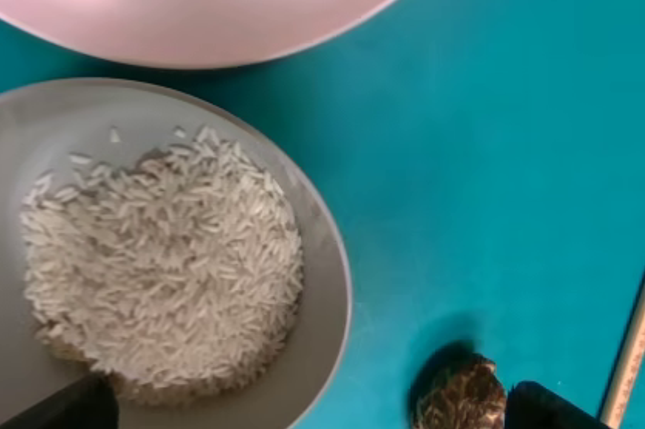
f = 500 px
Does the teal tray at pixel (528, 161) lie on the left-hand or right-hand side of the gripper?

Right.

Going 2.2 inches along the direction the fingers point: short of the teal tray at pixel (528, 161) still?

Yes.

